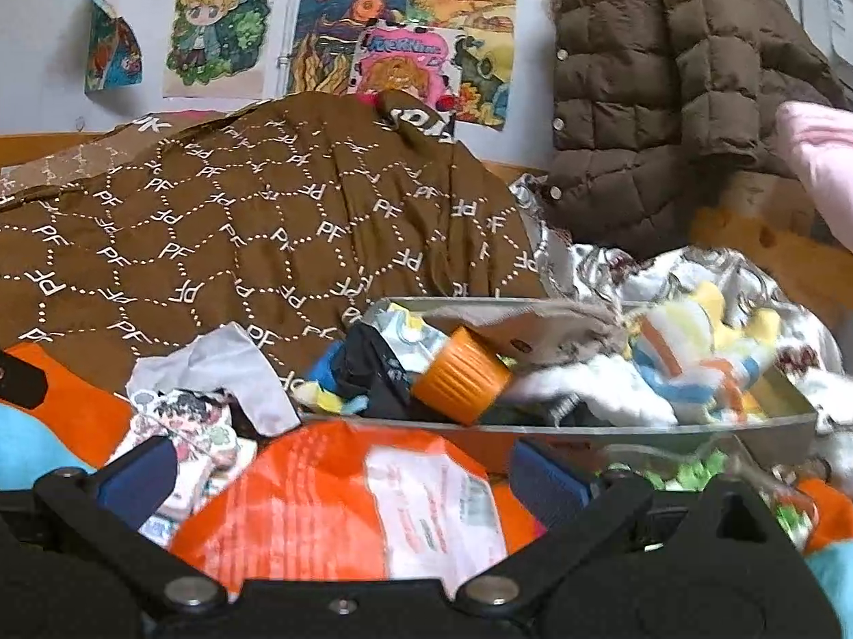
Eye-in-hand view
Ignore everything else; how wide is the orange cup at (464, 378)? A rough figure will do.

5 cm wide.

